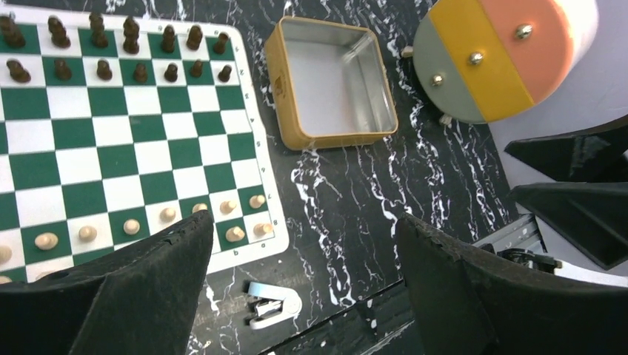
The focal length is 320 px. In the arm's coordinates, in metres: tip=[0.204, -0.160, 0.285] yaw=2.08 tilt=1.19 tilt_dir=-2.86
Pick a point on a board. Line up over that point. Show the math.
Board: at (123, 148)
Spot straight below the gripper: (193, 244)
Gap right in the picture ≈ -0.087 m
Gap up in the picture ≈ 0.106 m
Picture right, in the arm's axes = (cos(yaw), sin(yaw)) = (cos(2.08), sin(2.08)) = (-0.487, 0.873)
Picture up, in the arm's axes = (-sin(yaw), cos(yaw)) = (-0.873, -0.487)
Move = gap right · picture right + gap up · picture up = -0.087 · (-0.487, 0.873) + 0.106 · (-0.873, -0.487) = (-0.050, -0.128) m
Target = tip + move = (0.204, -0.160) + (-0.050, -0.128) = (0.154, -0.288) m
Length of the move = √((-0.050)² + (-0.128)²) = 0.137 m
Lined up before the move (within 0.02 m)? 0.137 ≥ 0.02, so no
